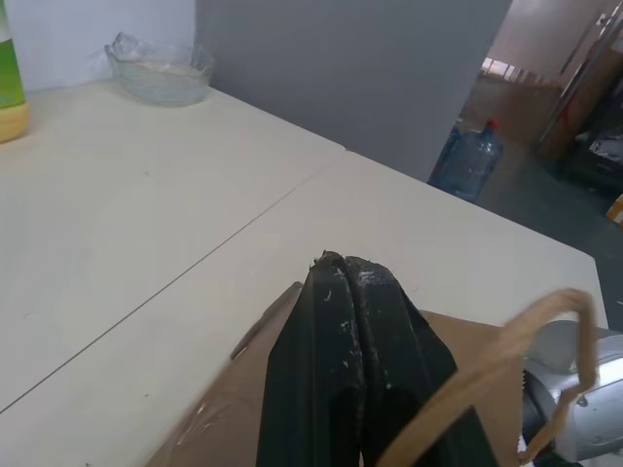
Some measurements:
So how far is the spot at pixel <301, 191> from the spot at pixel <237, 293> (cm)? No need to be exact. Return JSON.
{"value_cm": 20}

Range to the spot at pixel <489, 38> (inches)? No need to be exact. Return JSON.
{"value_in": 23}

